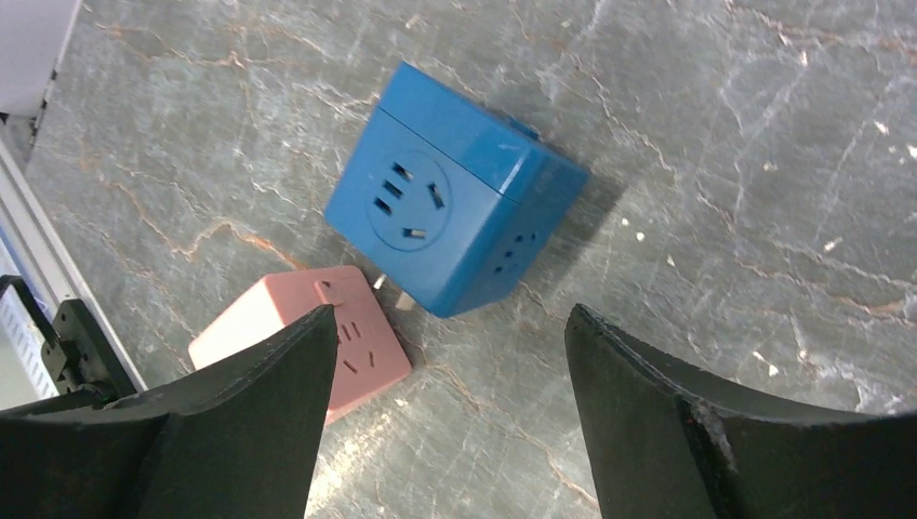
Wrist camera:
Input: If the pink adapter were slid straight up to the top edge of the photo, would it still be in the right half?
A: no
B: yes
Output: A
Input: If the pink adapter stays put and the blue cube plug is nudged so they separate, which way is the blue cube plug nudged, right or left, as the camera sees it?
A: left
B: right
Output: B
